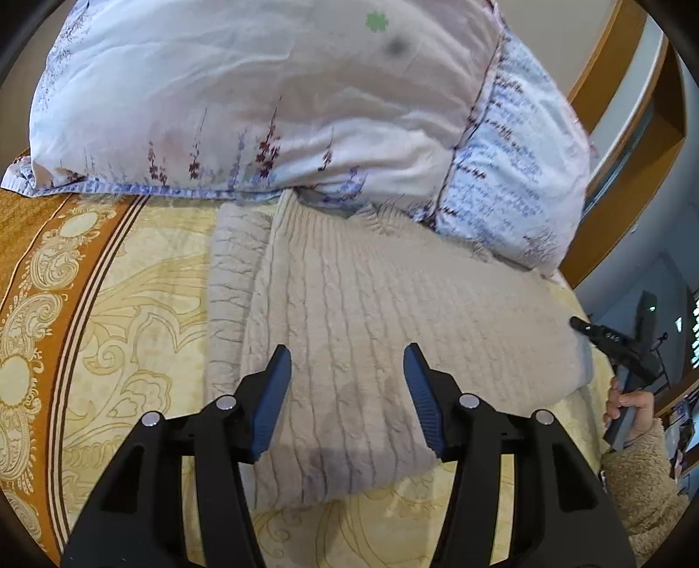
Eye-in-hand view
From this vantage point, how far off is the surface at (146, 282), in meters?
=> approx. 0.150 m
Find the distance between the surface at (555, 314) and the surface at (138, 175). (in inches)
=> approx. 21.9 in
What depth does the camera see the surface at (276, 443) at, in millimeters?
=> approx. 107 mm
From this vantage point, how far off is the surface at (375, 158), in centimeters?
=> approx. 24.3 cm
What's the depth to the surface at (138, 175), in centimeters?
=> approx. 17.0 cm
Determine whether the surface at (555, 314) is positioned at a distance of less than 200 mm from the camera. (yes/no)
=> no
